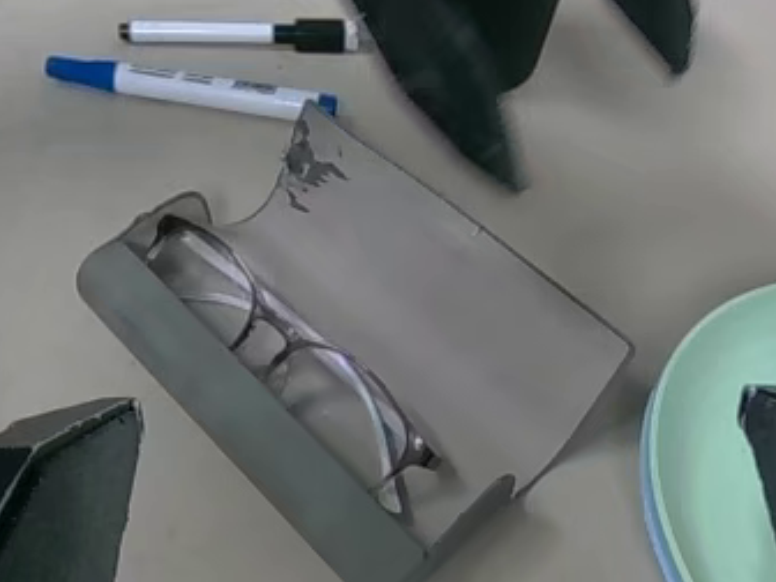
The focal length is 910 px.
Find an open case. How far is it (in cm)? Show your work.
Location: (486, 322)
Edge pixels: (225, 451), (472, 219)
Size in the image = sqrt((472 - 225)^2 + (451 - 219)^2) = 339 px
Real size ≈ 11.4 cm
Distance from the camera = focal length * real size / size in the image = 910 * 11.4 / 339 = 30.6 cm
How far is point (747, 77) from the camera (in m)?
0.42
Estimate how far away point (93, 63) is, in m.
0.39
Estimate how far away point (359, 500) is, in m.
0.26
